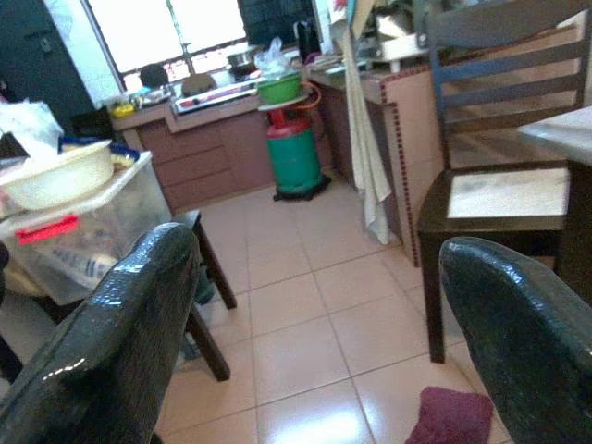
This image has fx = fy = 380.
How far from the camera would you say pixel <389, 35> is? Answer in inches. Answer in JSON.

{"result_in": 42.4}

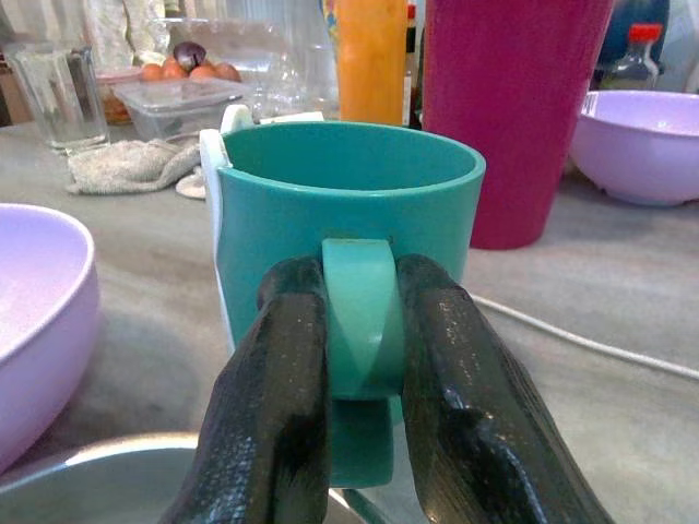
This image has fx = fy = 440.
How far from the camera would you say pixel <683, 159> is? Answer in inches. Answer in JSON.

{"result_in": 10.8}

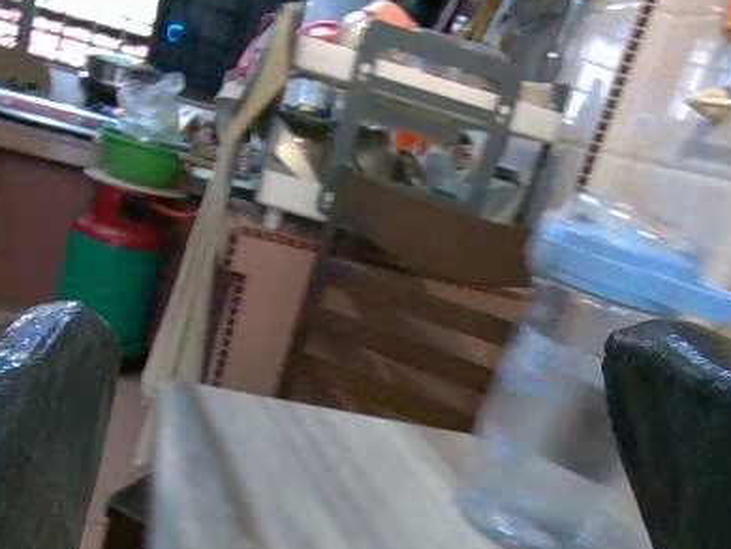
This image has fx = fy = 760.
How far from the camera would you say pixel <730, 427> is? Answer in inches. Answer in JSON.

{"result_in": 3.0}

